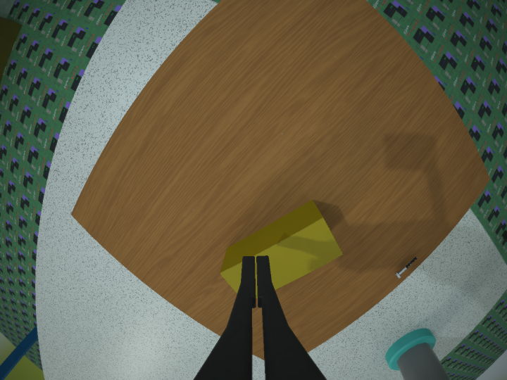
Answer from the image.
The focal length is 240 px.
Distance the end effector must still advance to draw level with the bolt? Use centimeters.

Estimated 7.7 centimetres.

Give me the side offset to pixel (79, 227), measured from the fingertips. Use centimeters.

From here, 22.4 centimetres to the left.

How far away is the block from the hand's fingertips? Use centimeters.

I'd put it at 5.0 centimetres.

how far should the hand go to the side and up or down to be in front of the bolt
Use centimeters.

18.0 centimetres to the right and 6.9 centimetres down, then it's aligned.

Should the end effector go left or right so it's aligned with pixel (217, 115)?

The answer is left.

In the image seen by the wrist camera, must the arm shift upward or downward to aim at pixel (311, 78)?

Up.

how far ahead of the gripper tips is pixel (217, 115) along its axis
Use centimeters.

Looks like 9.0 centimetres.

